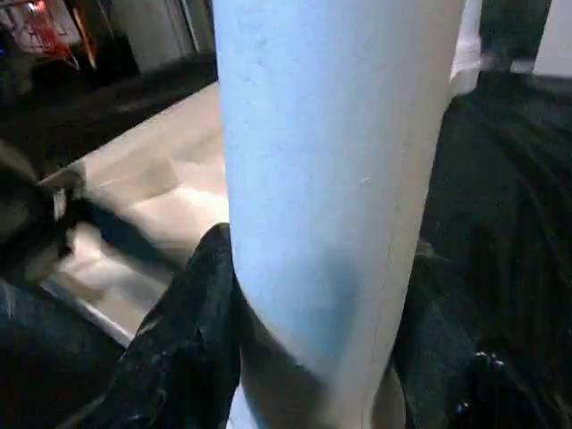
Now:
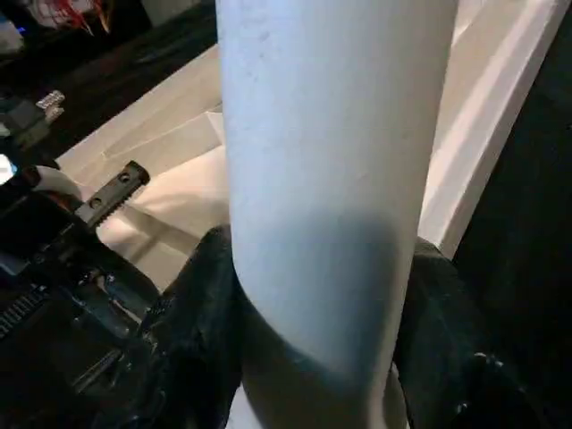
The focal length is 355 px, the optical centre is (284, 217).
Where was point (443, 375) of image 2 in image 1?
on the gripper
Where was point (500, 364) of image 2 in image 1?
on the gripper
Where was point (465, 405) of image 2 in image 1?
on the gripper
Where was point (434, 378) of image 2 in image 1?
on the gripper
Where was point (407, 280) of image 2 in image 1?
on the gripper
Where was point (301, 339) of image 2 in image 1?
moved
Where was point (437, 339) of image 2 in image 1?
on the gripper
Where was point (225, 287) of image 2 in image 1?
on the gripper
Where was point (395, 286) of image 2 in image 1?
on the gripper
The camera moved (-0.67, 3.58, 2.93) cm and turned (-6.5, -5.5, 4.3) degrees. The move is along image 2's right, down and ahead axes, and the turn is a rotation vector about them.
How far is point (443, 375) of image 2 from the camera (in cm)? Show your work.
Match in image 1: it moves with the camera, so can't triangulate
Depth ≈ 6.7 cm
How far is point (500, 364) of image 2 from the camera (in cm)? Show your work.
Match in image 1: it moves with the camera, so can't triangulate
Depth ≈ 5.8 cm
